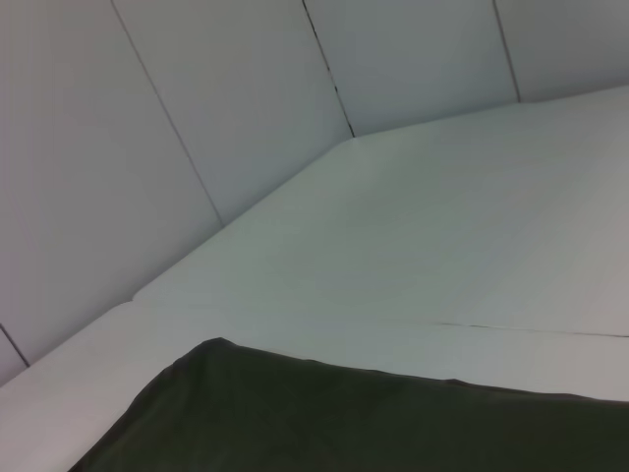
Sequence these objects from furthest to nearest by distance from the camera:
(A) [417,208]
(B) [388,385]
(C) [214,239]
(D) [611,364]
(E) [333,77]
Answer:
(E) [333,77], (C) [214,239], (A) [417,208], (B) [388,385], (D) [611,364]

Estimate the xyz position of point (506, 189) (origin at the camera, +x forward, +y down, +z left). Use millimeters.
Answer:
(713, -58, -223)

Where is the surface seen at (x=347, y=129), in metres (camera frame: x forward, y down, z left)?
(1.301, -0.238, -0.060)

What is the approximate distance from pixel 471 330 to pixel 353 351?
0.106 m

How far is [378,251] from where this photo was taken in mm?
698

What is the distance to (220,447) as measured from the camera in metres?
0.475

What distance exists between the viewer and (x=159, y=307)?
0.822m

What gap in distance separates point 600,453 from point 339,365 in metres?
0.229

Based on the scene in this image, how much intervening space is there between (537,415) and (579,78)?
2.291ft

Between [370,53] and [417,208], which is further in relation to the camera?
[370,53]

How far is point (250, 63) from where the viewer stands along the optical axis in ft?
3.690

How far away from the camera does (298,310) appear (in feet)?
2.115

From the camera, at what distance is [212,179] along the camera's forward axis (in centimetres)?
106.2

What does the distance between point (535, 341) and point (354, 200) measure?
490mm

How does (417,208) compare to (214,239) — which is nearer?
(417,208)

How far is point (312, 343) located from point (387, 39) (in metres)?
0.732

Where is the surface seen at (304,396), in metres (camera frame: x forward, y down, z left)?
(0.492, 0.131, 0.013)

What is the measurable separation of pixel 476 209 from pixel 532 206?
67 millimetres

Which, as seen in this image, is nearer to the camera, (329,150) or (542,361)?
(542,361)

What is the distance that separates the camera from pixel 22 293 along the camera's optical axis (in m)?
0.830

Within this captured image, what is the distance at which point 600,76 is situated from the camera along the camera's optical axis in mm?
898

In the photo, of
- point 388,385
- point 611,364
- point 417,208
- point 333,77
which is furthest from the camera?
point 333,77

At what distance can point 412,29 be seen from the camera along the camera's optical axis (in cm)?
106.9
